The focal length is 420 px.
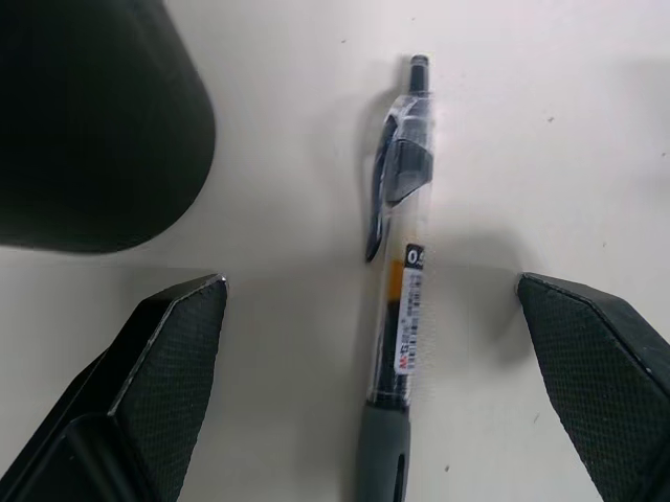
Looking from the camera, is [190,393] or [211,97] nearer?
[190,393]

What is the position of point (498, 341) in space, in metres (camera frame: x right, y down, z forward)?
(0.039, 0.021, 0.097)

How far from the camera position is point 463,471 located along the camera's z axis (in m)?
0.092

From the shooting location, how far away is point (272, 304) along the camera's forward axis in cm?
9.9

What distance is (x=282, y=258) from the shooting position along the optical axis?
0.100 m

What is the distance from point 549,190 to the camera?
0.103m

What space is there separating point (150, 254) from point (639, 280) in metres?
0.120

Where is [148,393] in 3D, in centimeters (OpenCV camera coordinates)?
(-2.9, 2.2, 6.3)

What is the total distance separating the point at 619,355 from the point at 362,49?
0.300 feet

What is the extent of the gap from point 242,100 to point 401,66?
0.140 ft

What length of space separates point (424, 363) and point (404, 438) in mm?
17

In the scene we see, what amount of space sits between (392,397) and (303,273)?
0.035 meters

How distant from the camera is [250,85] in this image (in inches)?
4.25

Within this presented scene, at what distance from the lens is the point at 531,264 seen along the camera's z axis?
0.100 m

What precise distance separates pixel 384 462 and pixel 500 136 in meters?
0.083

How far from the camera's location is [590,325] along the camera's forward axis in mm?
70

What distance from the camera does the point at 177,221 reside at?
10.3 centimetres

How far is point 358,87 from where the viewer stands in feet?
0.351

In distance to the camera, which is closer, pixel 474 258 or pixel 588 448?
pixel 588 448

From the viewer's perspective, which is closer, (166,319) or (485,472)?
(166,319)

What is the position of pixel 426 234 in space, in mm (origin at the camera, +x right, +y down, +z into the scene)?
(23, -4, 101)
